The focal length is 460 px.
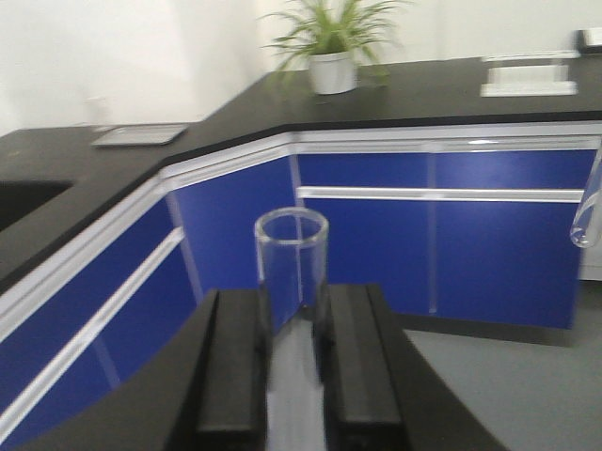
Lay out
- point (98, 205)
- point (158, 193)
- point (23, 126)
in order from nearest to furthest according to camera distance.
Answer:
point (98, 205) < point (158, 193) < point (23, 126)

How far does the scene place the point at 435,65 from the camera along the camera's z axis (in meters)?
1.705

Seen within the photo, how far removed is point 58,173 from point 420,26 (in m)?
1.358

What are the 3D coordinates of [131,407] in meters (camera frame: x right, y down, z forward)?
(-0.024, 0.030, 0.070)

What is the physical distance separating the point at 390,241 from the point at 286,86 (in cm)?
68.6

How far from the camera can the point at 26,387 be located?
0.801 metres

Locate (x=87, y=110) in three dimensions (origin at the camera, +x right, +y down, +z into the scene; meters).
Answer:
(-0.625, -0.292, 1.442)

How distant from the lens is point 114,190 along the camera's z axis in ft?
3.308

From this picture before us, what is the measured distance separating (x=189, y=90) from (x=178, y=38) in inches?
5.77

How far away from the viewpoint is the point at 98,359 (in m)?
0.968

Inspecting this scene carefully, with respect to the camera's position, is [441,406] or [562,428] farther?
[562,428]

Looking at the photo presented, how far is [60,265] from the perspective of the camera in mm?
865

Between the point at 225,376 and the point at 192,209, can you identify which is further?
the point at 192,209

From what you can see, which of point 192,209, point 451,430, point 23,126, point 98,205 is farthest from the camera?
point 23,126

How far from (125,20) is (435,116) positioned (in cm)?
88.8

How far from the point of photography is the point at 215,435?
7.3 cm

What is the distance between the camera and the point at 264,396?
84 mm

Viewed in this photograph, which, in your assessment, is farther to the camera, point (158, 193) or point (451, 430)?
point (158, 193)

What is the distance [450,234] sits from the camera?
1352 mm

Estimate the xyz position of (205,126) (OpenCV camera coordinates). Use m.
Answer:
(-0.248, -0.231, 1.364)

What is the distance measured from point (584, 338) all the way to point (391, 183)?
2.574 feet

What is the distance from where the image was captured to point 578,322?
1.494m

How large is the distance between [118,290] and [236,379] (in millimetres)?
1029
